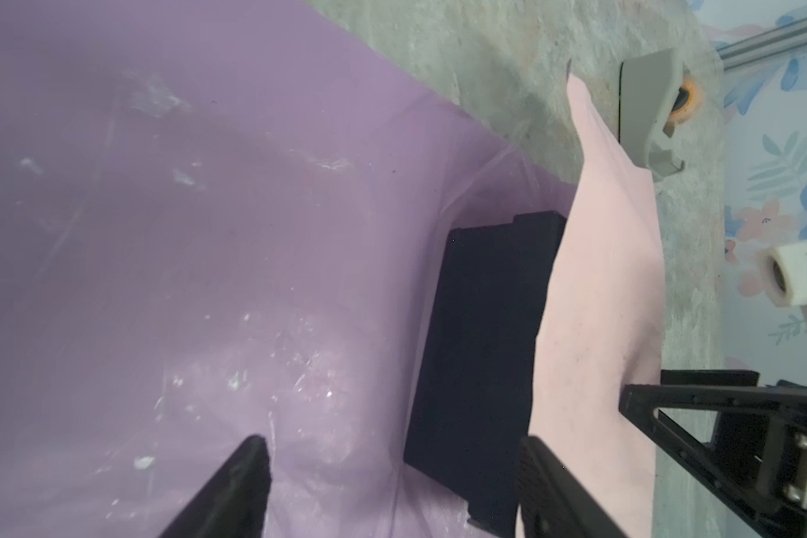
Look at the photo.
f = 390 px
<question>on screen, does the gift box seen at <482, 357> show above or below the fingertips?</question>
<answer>Above.</answer>
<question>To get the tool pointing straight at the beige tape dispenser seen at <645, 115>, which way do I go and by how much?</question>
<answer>248 mm to the right; 10 mm up.</answer>
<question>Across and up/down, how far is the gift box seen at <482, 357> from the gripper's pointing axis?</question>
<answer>44 mm to the right; 51 mm down.</answer>
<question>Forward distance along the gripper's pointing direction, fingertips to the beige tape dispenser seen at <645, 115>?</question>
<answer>Around 325 mm.</answer>
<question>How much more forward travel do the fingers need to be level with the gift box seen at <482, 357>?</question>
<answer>Around 85 mm.</answer>
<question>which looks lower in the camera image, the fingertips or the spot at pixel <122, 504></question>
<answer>The spot at pixel <122, 504>.</answer>
